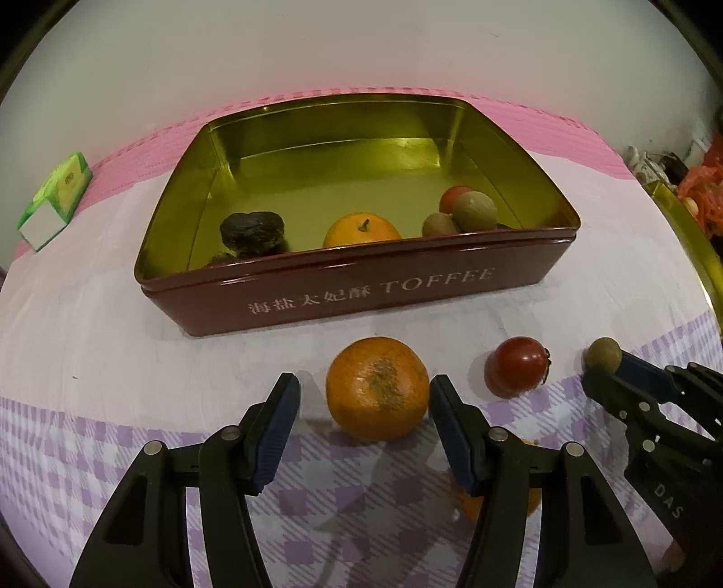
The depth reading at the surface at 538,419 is 113 mm.
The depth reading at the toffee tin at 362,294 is 126 mm.
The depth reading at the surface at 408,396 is 94 mm.
